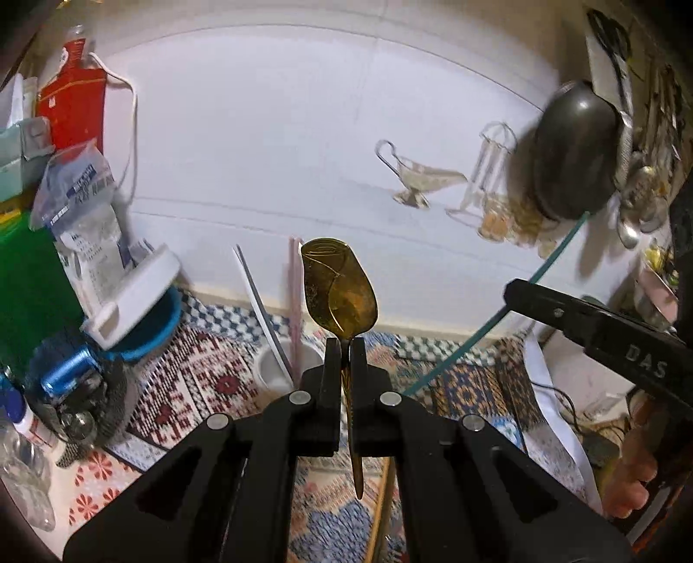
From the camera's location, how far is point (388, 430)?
0.229 feet

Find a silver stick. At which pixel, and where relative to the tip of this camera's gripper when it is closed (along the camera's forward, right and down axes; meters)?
(260,312), offset (0.168, -0.100, 0.003)

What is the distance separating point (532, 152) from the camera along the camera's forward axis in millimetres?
255

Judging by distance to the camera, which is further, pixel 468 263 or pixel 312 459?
pixel 468 263

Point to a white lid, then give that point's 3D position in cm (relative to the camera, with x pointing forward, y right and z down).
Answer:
[138, 299], at (24.2, -24.3, 2.3)

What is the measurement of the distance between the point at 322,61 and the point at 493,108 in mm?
227

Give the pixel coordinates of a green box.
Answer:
(26, 294)

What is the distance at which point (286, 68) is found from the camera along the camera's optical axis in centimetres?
24.0

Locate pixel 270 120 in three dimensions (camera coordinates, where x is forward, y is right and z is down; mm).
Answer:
(280, -95, -199)

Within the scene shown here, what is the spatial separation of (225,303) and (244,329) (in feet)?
0.191

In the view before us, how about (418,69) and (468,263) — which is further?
(468,263)

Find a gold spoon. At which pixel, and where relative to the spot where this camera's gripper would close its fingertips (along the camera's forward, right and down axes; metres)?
(338, 292), offset (-0.007, -0.004, -0.029)

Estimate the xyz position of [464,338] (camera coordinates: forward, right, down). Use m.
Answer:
(0.491, 0.239, 0.120)

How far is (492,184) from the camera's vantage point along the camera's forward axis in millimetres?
325

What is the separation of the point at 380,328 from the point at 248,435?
412 mm

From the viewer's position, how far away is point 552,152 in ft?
0.755

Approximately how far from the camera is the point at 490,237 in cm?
37.5

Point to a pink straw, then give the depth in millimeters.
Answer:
[295,299], 323 millimeters

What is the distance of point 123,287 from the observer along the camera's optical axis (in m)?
0.227

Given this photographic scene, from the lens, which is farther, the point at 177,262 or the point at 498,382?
the point at 498,382

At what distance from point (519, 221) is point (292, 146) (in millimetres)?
359

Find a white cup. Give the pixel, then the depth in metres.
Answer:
(277, 368), 0.312 metres

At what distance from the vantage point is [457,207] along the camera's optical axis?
13.76 inches
